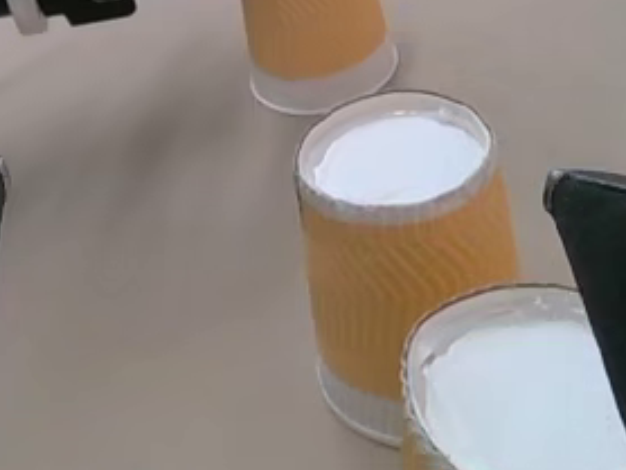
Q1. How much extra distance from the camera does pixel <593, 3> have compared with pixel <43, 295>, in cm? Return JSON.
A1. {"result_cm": 9.3}

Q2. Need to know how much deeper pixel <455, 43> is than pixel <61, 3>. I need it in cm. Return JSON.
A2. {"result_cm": 9.2}

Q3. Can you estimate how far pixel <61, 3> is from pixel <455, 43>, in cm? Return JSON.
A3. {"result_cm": 19.2}

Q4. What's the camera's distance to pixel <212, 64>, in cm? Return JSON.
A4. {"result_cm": 45.7}

